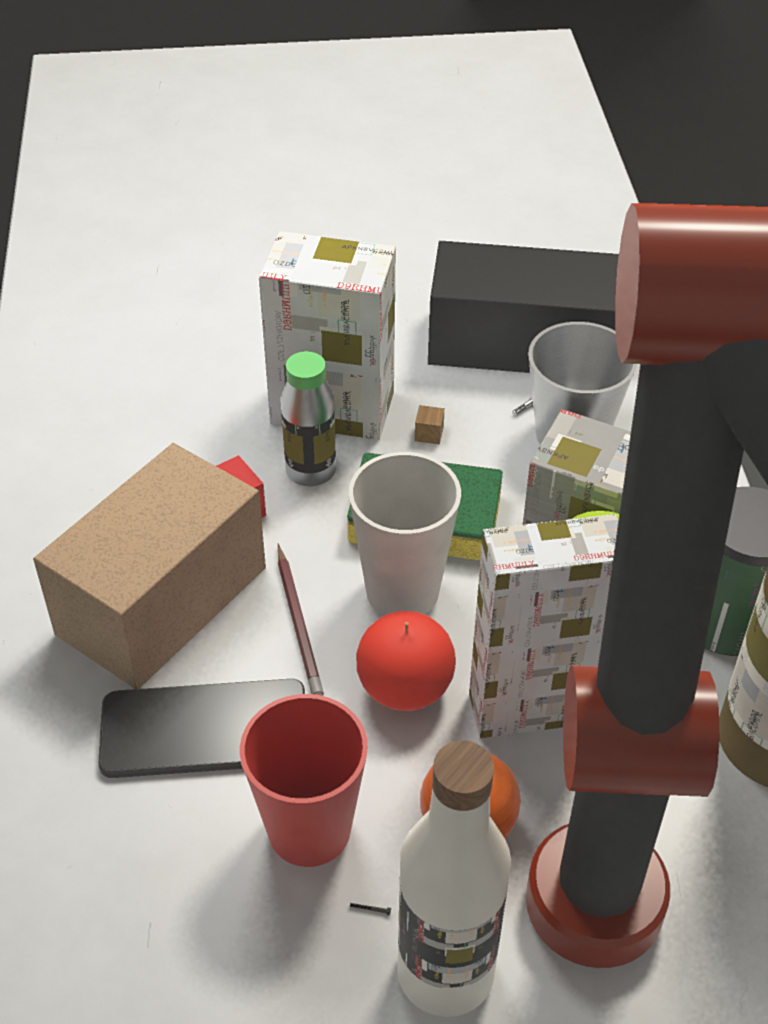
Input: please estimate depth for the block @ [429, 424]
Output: 44.9 inches
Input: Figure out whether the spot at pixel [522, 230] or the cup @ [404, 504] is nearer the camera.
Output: the cup @ [404, 504]
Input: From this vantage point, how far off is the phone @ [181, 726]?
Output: 37.6 inches
